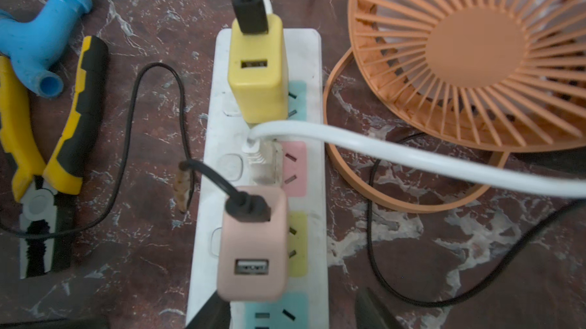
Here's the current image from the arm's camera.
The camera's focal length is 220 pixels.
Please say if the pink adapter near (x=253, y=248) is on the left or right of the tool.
left
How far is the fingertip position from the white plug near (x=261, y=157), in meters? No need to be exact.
0.06
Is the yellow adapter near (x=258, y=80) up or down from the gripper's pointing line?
up
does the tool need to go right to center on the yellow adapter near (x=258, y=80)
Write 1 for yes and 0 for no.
0
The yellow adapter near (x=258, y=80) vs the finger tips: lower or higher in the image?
higher
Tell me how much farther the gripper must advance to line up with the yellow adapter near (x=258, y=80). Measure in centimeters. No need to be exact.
4
